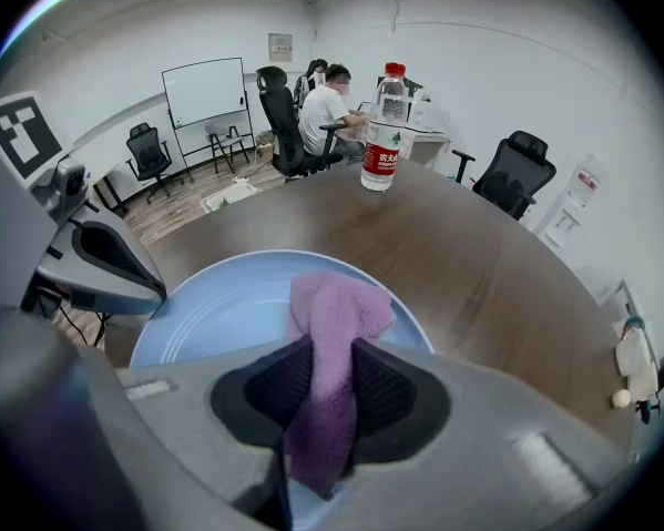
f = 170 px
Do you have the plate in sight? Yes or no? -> yes
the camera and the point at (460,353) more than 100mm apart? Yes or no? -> yes
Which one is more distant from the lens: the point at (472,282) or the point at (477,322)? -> the point at (472,282)
